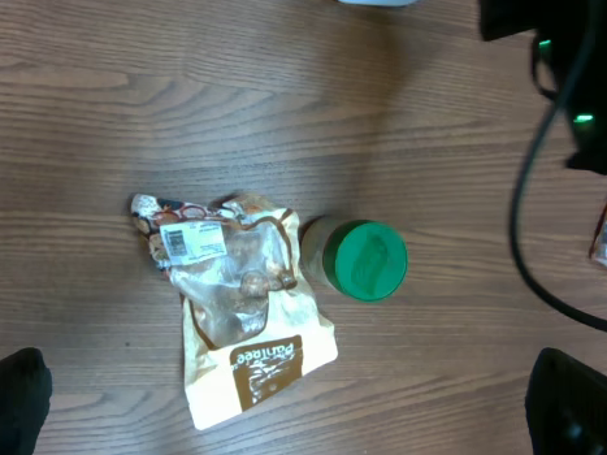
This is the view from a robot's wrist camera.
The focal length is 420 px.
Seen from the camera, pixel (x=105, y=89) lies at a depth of 34.5 cm.
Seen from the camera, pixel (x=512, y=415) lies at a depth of 52.5 cm.
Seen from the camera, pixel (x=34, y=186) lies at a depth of 33.3 cm.
